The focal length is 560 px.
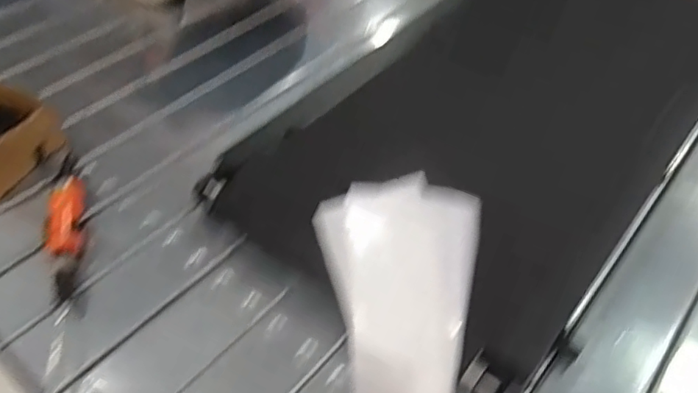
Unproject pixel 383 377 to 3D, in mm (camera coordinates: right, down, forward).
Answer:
(21, 112, 343)

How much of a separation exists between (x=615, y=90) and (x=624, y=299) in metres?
0.65

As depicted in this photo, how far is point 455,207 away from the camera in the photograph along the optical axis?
0.39 metres

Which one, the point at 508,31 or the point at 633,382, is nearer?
the point at 633,382

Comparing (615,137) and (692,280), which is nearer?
(692,280)

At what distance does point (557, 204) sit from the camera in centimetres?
122.8

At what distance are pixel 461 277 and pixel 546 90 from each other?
0.97 meters

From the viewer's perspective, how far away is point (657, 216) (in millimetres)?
813

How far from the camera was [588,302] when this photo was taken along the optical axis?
717 mm

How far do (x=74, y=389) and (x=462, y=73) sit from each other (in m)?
0.98

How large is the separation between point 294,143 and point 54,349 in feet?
1.37

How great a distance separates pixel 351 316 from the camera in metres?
0.34

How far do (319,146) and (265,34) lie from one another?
1.345 feet

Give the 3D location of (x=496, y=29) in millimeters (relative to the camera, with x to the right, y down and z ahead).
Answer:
(332, -376, 1262)

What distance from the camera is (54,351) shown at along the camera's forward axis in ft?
2.13

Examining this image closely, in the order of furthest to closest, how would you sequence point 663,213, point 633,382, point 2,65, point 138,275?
point 2,65 → point 663,213 → point 138,275 → point 633,382

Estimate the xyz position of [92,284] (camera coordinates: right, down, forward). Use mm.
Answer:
(-333, 114, 720)

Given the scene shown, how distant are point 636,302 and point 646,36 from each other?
2.331 feet

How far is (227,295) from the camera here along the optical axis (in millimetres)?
709

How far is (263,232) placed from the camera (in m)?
0.85

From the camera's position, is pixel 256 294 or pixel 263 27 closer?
pixel 256 294

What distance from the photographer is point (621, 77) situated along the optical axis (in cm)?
120.2

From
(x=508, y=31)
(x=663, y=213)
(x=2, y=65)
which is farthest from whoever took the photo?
(x=508, y=31)
